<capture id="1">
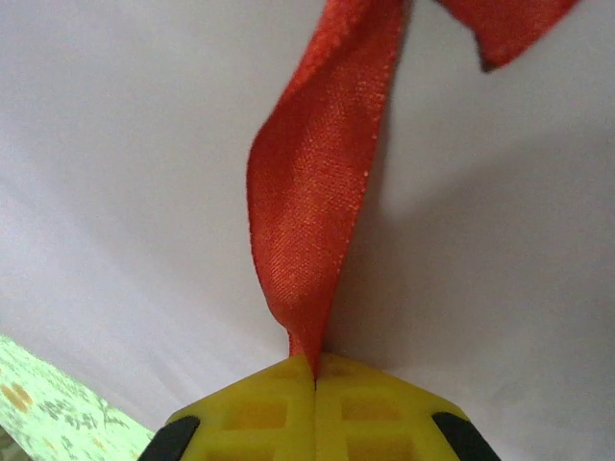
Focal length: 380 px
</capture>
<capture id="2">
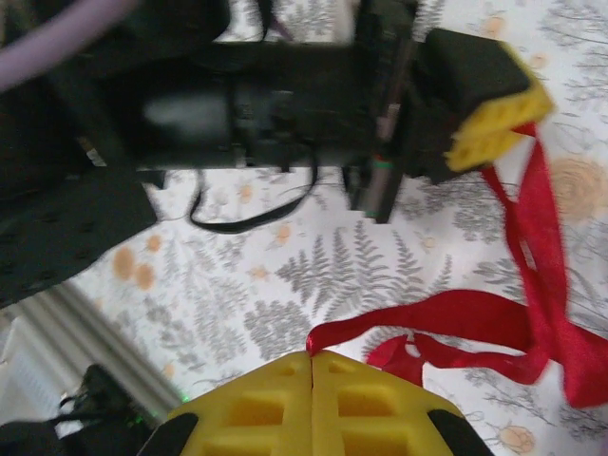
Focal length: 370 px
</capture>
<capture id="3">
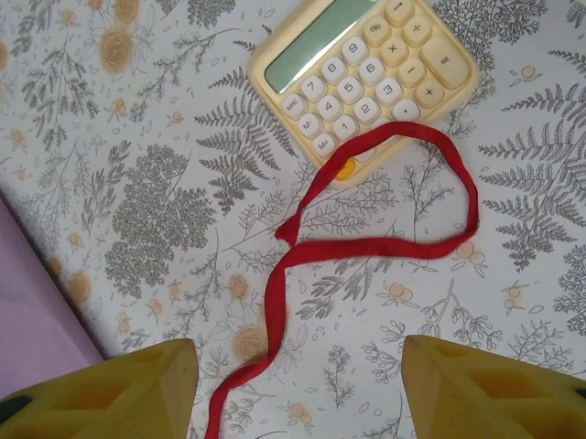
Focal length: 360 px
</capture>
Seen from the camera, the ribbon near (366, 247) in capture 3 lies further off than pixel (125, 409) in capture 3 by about 0.22 m.
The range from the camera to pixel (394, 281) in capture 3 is 0.27 m.
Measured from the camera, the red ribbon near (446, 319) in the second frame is 0.26 m away.
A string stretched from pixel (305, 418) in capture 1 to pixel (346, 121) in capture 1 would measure 0.05 m.
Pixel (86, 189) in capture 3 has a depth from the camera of 0.36 m.
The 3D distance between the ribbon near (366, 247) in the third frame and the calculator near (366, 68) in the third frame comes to 0.13 m.
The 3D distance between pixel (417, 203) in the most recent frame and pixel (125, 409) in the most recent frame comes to 0.24 m.
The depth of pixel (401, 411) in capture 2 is 0.06 m.
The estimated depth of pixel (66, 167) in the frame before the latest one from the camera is 0.12 m.
